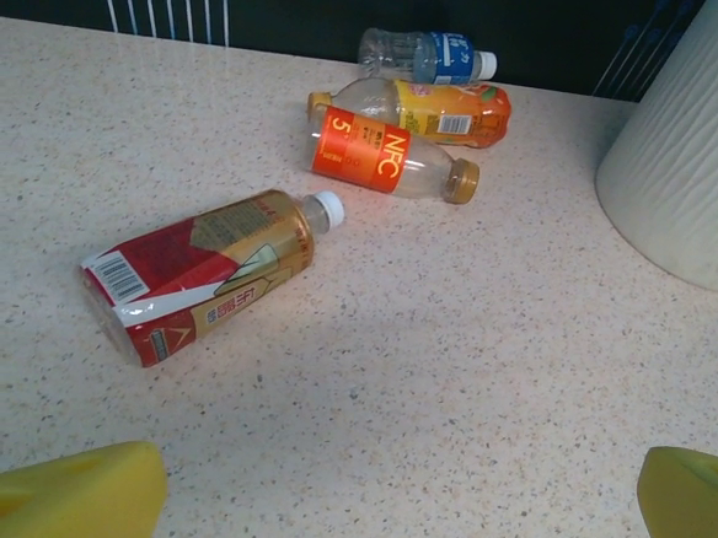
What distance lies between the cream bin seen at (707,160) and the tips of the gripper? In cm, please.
That's about 43.8 centimeters.
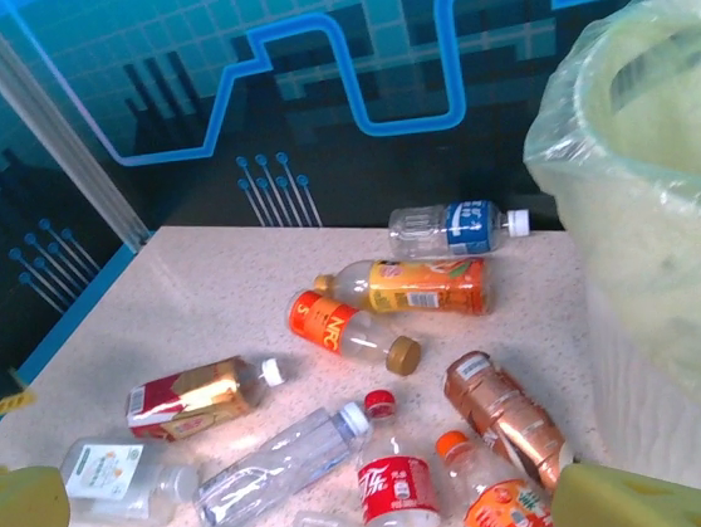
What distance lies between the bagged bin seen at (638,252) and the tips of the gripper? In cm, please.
That's about 17.8 centimeters.
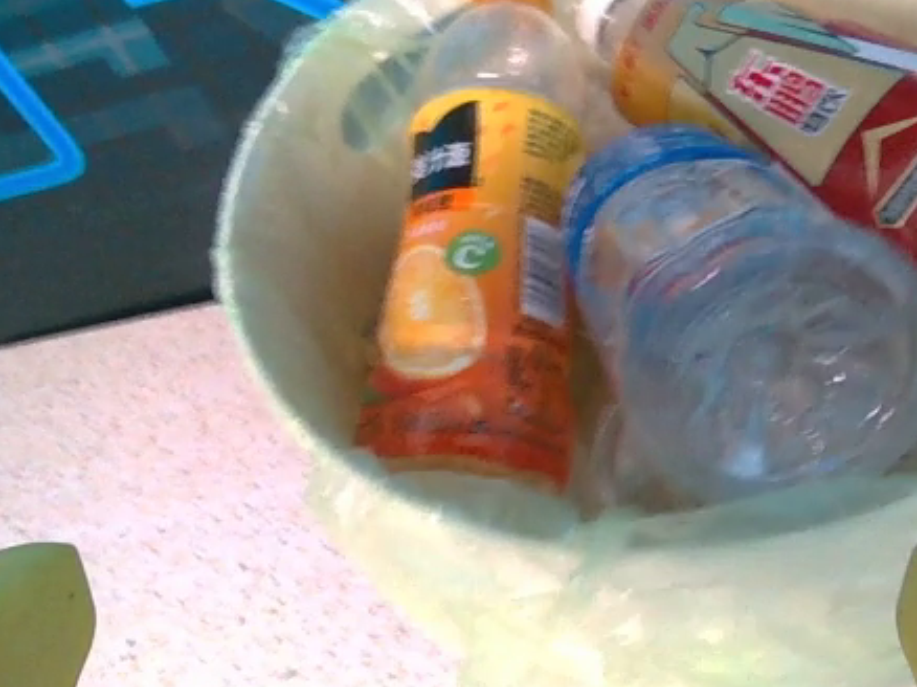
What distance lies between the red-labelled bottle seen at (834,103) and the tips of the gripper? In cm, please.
That's about 19.6 centimeters.
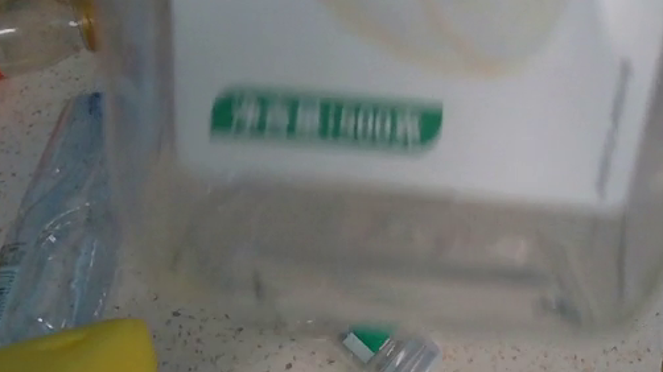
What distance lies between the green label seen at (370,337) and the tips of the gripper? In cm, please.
That's about 19.4 centimeters.
